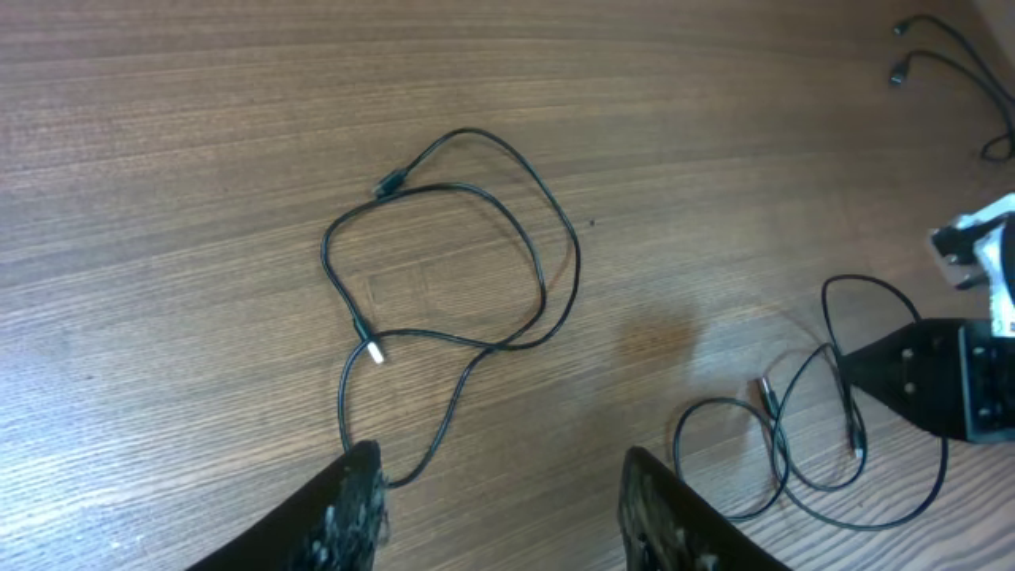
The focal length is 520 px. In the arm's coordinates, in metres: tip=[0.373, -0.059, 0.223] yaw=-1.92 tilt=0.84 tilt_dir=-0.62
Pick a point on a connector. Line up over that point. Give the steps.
Connector: at (392, 181)
Spot straight below the gripper: (391, 467)
Offset right in the image ≈ -0.017 m
Offset up in the image ≈ 0.190 m
Image right, in the arm's axes = (cos(yaw), sin(yaw)) = (cos(-1.92), sin(-1.92)) = (-0.342, -0.940)
Image up, in the arm's axes = (-sin(yaw), cos(yaw)) = (0.940, -0.342)
Move = offset right · image right + offset up · image up = -0.017 · (-0.342, -0.940) + 0.190 · (0.940, -0.342) = (0.184, -0.049) m
New position = tip + move = (0.373, -0.059) + (0.184, -0.049) = (0.557, -0.108) m
Length of the move = √(0.184² + (-0.049)²) = 0.190 m
Lined up to begin with (within 0.02 m)? 0.190 ≥ 0.02, so no
